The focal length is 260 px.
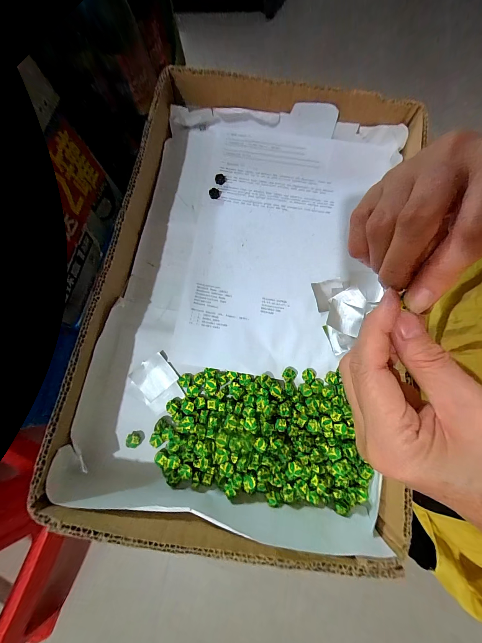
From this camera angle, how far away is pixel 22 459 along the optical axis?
0.505m

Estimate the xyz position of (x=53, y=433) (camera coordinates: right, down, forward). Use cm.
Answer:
(-14.1, 8.4, 19.2)

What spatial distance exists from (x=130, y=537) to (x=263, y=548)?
0.094m

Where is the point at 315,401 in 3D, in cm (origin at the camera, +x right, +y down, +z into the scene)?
(7.1, 7.6, 24.7)

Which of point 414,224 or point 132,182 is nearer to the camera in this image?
point 414,224

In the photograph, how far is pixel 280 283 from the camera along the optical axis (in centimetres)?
28.5

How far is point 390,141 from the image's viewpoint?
0.997 ft

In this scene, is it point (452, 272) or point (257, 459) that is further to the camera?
point (257, 459)

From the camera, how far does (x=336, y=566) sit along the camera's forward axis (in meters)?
0.185

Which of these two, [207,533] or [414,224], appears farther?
[207,533]

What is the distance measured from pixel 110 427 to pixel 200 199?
272 millimetres

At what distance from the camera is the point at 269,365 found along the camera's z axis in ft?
0.858

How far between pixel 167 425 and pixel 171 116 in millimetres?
338

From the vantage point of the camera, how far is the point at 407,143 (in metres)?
0.291

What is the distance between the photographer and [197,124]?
1.038ft

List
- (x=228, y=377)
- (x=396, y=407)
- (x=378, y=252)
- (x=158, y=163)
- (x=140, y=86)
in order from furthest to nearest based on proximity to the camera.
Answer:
(x=140, y=86), (x=158, y=163), (x=228, y=377), (x=378, y=252), (x=396, y=407)

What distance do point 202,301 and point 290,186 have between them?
0.176 meters

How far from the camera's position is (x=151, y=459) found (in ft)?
0.799

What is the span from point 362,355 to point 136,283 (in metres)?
0.238

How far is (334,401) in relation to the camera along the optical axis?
0.254 m

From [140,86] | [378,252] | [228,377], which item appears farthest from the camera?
[140,86]

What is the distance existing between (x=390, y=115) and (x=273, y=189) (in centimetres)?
14.9

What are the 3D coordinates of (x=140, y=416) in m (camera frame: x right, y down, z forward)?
(-0.098, 0.092, 0.250)
